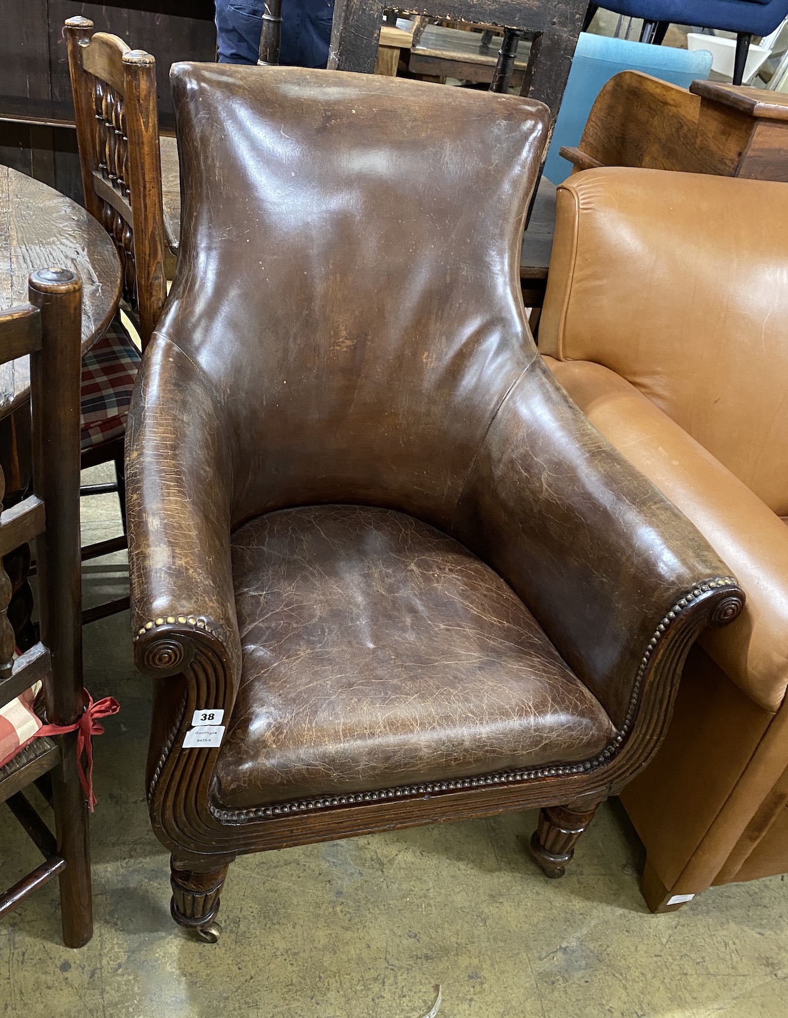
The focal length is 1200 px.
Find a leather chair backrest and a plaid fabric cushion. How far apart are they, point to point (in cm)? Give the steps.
Leather chair backrest: pixel (349, 279), depth: about 173.5 cm
Plaid fabric cushion: pixel (108, 386), depth: about 185.8 cm
Gap in the image plane: about 40.5 cm
Depth gap = 185.8 - 173.5 = 12.3 cm
Distance = sqrt(gap in the image plane^2 + depth gap^2) = sqrt(40.5^2 + 12.3^2) = 42.3 cm
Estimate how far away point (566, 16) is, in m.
2.01
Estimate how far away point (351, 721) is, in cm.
149.0
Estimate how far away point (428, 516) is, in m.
1.86
